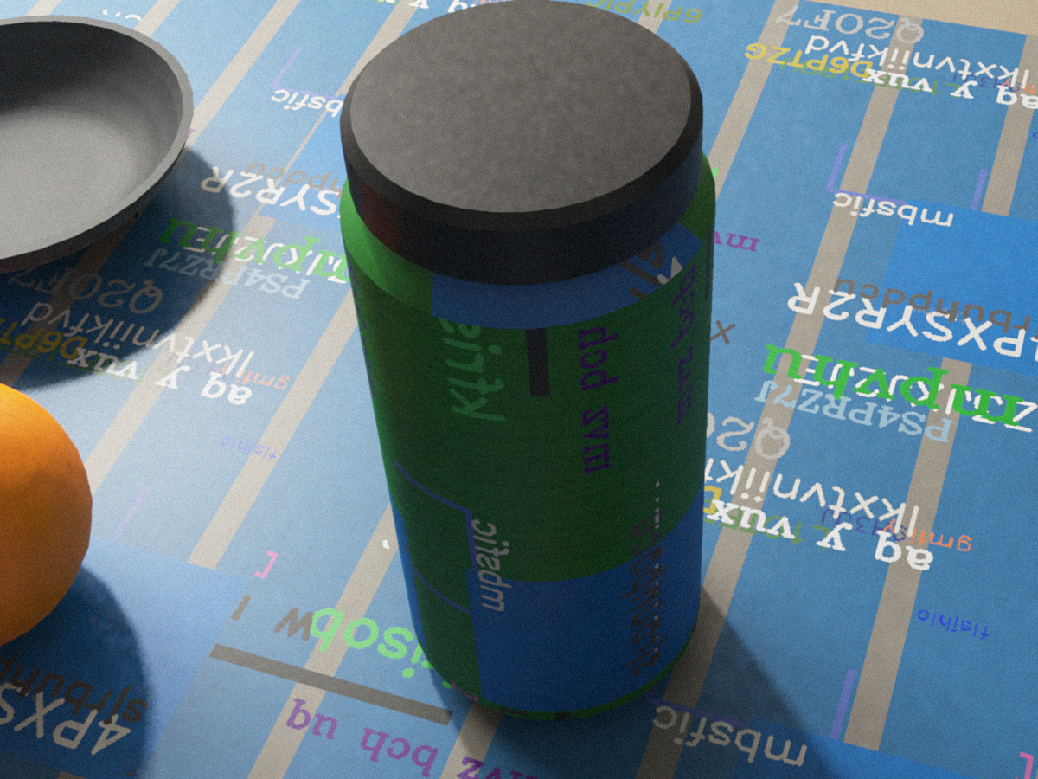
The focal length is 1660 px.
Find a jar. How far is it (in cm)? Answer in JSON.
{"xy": [537, 344], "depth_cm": 26.0}
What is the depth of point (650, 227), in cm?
25.5
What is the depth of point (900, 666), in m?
0.353
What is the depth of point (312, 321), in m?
0.433
